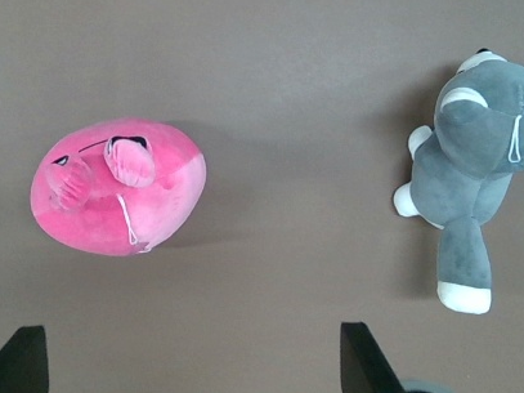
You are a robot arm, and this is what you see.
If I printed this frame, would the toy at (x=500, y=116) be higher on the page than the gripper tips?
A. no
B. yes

B.

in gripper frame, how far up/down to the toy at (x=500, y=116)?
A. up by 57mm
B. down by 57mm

A.

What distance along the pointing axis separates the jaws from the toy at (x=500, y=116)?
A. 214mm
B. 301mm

B.

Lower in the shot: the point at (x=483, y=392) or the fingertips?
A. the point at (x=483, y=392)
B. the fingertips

A.

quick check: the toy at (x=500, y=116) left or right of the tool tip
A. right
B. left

A.

